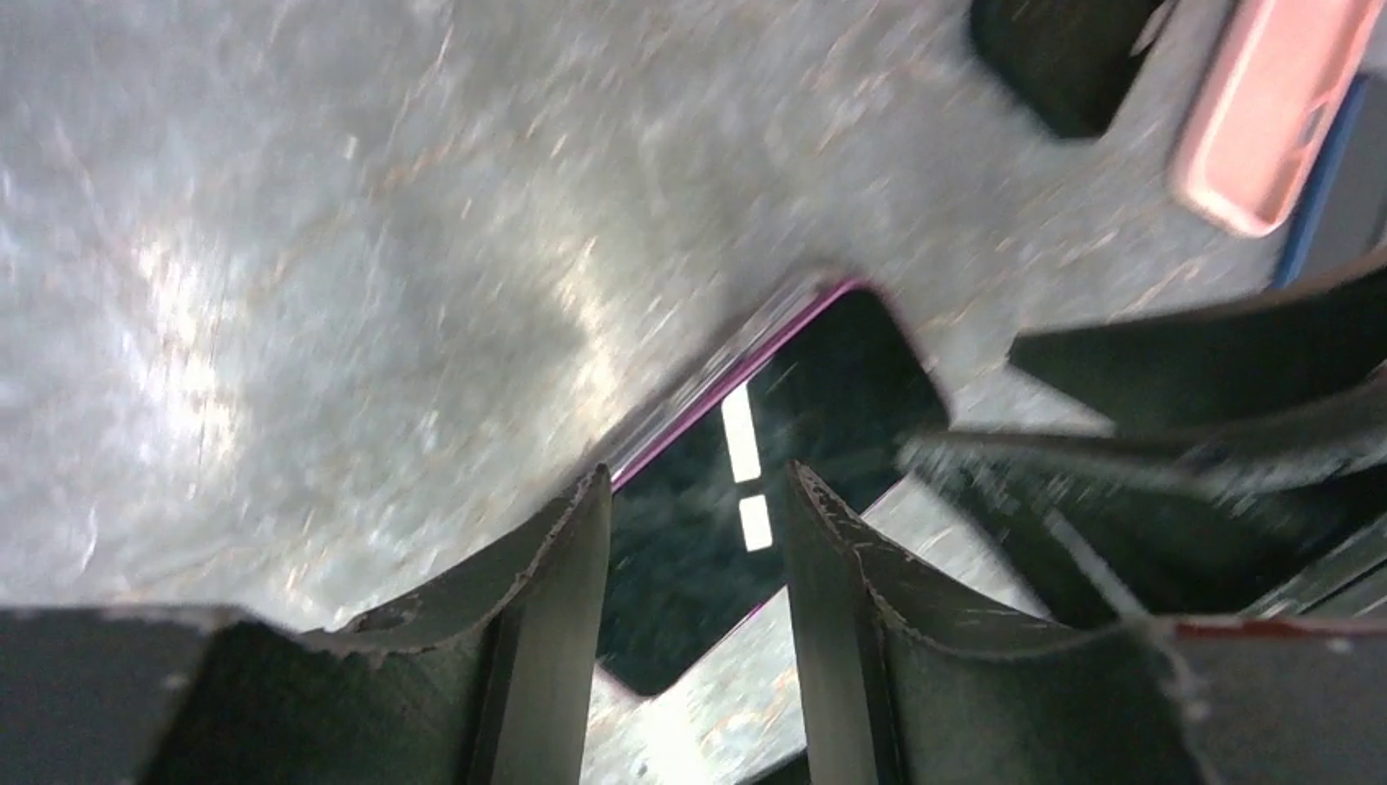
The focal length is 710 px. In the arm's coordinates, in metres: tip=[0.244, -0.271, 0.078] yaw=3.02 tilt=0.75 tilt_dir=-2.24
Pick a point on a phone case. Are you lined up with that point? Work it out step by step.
Phone case: pixel (1292, 48)
Where the gripper would land if lowered vertically: (594, 402)
Error right in the image ≈ 0.316 m
Error up in the image ≈ 0.123 m
Image right, in the arm's axes = (cos(yaw), sin(yaw)) = (cos(3.02), sin(3.02)) = (-0.993, 0.121)
Image up, in the arm's axes = (-sin(yaw), cos(yaw)) = (-0.121, -0.993)
Move = error right * image right + error up * image up = 0.316 * (-0.993, 0.121) + 0.123 * (-0.121, -0.993) = (-0.329, -0.084) m
Goal = tip + move = (0.244, -0.271) + (-0.329, -0.084) = (-0.085, -0.355) m
Distance to move = sqrt((-0.329)^2 + (-0.084)^2) = 0.340 m
Lined up (within 0.02 m)? 0.340 >= 0.02, so no
